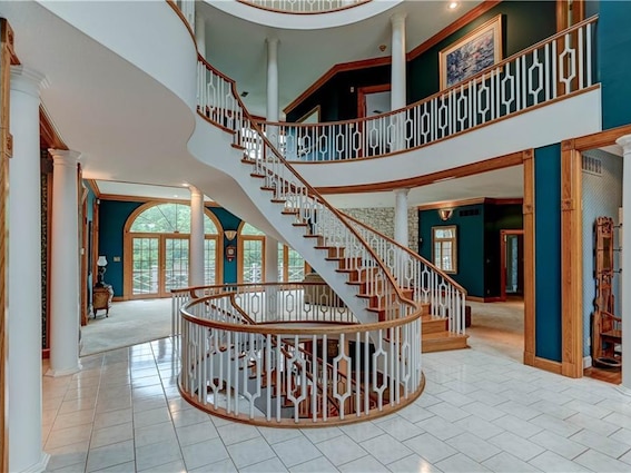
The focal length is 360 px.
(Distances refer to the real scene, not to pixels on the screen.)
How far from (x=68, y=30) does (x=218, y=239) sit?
1010cm

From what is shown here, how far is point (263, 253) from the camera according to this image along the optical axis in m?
12.8

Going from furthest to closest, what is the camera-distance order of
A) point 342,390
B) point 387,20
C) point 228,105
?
point 387,20 → point 228,105 → point 342,390

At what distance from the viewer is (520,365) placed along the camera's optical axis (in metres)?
4.54

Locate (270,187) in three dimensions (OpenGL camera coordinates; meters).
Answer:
(-0.68, 0.74, -5.35)

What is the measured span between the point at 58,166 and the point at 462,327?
5.91 metres

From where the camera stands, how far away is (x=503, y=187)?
729cm

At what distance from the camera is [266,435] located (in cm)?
281

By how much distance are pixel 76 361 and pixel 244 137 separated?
3713 mm

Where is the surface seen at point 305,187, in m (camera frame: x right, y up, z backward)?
(-0.16, 0.75, -5.43)

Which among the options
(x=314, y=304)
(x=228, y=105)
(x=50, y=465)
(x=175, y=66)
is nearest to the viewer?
(x=50, y=465)

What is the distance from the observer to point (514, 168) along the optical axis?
214 inches

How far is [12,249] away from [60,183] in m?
2.31

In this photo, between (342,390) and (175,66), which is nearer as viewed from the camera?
(175,66)

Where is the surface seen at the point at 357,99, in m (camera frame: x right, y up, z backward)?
(1.01, 3.29, -8.57)

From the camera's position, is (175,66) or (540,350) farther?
(540,350)

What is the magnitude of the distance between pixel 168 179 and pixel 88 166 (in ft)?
4.20

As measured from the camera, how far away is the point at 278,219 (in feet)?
17.3

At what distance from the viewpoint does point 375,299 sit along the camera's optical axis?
489cm

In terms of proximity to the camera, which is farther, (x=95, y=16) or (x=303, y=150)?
(x=303, y=150)

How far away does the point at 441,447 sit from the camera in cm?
265

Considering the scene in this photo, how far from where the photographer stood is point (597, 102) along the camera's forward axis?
12.8ft

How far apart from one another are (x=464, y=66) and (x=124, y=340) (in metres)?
7.92
